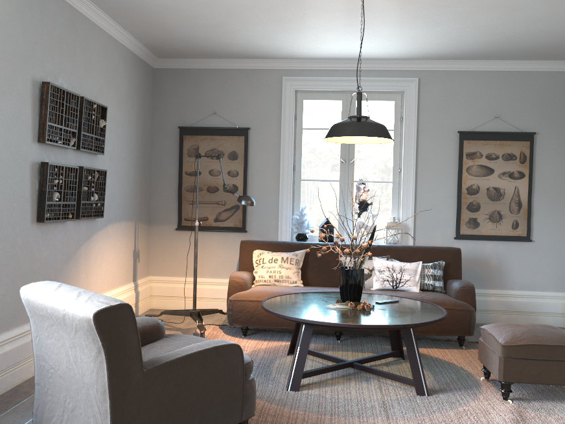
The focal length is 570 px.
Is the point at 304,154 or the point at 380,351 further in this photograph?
the point at 304,154

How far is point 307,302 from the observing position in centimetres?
419

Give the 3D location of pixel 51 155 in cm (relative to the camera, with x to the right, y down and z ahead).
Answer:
(-165, -40, 410)

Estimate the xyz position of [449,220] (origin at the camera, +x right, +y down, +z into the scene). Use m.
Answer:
(1.76, 0.09, 6.08)

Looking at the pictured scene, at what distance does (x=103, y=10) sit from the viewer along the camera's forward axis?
4.69 m

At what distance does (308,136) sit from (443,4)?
7.38 ft

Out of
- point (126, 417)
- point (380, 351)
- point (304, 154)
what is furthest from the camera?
point (304, 154)

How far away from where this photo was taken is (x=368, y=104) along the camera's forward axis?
618 cm

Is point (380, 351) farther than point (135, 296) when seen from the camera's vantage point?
No

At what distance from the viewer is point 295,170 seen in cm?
627

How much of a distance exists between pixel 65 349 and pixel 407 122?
4.52 metres

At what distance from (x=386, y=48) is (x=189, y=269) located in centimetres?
310

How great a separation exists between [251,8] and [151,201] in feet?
8.67

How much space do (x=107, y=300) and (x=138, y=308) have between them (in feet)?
12.4

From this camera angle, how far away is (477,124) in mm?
6037

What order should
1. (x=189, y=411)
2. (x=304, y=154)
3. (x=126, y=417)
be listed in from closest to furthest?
(x=126, y=417), (x=189, y=411), (x=304, y=154)

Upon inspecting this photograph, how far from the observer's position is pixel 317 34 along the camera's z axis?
5.19 meters

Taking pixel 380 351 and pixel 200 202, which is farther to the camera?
pixel 200 202

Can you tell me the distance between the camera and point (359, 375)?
4.04 m

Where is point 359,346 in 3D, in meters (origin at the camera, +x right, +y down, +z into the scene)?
(0.65, 1.13, 4.85)

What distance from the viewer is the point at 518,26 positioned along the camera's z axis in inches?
189

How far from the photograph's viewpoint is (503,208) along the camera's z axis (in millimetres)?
5990

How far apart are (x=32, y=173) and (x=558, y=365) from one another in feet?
11.7
